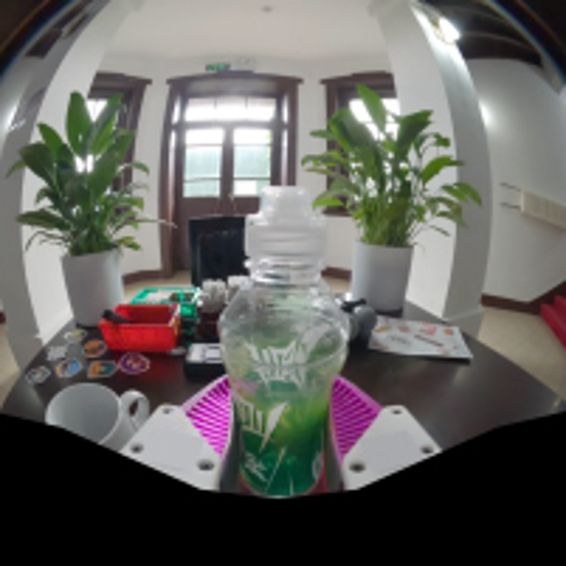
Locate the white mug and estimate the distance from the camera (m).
(94, 409), 0.15 m
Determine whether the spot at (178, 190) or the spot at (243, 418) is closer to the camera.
The spot at (243, 418) is closest.
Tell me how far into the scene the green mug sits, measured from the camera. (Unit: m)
No green mug in view, so I can't say.
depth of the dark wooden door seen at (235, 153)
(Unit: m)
It's 3.31 m away.
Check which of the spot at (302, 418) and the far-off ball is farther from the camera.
No far-off ball in view, so I can't say.
